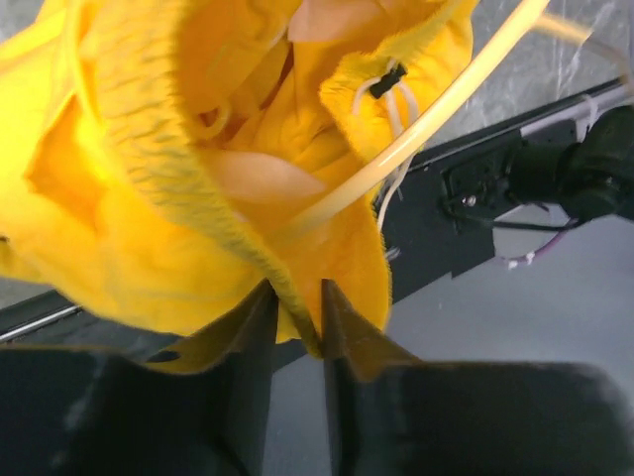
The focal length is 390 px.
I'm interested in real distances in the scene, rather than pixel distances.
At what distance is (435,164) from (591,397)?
0.370m

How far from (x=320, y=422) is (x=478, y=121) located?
34.0 cm

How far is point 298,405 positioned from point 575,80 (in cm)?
47.6

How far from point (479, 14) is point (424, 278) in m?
0.265

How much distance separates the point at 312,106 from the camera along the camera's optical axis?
0.867ft

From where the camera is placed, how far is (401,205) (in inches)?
14.54

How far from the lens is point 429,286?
1.311ft

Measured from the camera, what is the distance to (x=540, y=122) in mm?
433

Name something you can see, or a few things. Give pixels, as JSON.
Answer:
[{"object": "white drawstring", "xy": [394, 113]}]

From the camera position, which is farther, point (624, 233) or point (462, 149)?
point (624, 233)

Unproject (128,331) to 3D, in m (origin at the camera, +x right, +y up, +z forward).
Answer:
(-0.138, -0.067, 0.284)

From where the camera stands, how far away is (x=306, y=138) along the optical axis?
271mm

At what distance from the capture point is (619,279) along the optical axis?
55.3 centimetres

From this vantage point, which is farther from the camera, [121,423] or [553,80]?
[553,80]

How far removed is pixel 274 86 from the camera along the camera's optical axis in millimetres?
261

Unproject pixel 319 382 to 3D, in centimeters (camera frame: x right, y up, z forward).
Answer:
(0.4, -13.2, 36.1)

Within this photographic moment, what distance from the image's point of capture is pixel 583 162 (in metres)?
0.315

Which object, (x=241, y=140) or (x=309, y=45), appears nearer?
(x=309, y=45)
